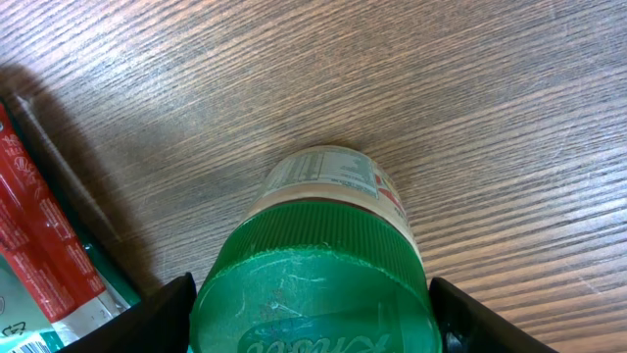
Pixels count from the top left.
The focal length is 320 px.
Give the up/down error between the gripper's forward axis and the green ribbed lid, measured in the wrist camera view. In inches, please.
up 1.0 in
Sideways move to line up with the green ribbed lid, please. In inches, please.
right 0.3 in
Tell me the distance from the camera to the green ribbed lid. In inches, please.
2.9 in
